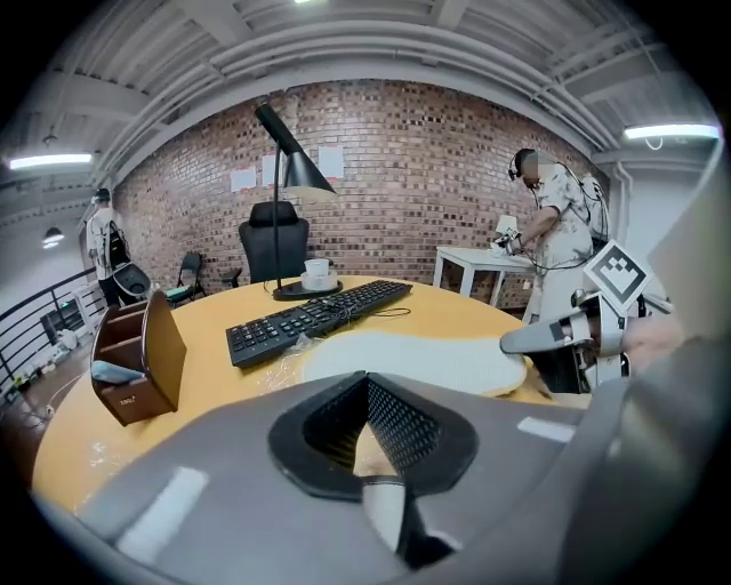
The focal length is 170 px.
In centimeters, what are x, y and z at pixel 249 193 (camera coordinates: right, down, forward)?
(-112.8, -94.3, 138.4)

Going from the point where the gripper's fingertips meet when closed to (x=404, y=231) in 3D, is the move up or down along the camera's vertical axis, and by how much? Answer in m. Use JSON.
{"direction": "up", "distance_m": 0.589}

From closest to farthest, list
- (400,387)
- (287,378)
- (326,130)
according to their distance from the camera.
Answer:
1. (400,387)
2. (287,378)
3. (326,130)

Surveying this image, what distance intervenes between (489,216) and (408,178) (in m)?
0.914

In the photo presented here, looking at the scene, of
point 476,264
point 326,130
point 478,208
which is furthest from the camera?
point 478,208

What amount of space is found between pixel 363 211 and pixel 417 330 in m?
1.389

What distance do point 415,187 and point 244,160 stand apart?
167.9 cm

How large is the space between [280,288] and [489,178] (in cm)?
202.6

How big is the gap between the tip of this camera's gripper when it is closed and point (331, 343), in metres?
0.146

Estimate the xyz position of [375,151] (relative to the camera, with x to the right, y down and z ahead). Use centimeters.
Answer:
(9.9, -121.3, 127.3)

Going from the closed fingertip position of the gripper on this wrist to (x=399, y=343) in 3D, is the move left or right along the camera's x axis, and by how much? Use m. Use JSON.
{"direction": "right", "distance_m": 0.043}

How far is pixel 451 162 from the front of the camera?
50.38 inches

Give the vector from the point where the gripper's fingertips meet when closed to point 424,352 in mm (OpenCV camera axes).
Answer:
(74, 33, 107)

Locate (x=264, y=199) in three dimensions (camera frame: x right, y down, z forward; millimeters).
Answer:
(-958, -865, 1411)

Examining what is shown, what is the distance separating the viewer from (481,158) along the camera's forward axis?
1.238 m

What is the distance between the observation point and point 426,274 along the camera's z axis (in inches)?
65.57

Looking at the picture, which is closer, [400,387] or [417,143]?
[400,387]

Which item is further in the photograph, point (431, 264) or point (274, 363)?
point (431, 264)

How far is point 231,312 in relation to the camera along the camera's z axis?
381 mm

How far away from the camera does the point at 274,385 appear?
19.6 centimetres

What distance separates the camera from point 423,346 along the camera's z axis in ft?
0.756

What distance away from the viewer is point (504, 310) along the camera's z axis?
1.792 m

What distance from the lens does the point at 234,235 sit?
153.2 cm

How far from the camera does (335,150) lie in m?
1.268

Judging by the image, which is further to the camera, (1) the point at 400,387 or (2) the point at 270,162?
(2) the point at 270,162

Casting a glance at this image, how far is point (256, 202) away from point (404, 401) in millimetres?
1942

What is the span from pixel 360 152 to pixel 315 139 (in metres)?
0.427
